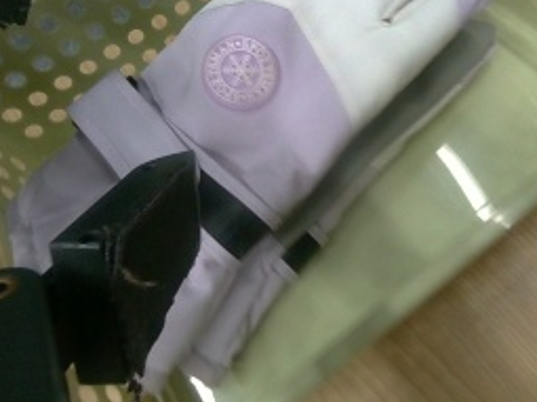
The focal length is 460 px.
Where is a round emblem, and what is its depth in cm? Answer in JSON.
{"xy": [241, 72], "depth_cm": 18.0}
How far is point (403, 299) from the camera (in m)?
0.121
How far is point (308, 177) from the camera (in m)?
0.169
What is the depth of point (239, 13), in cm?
19.1
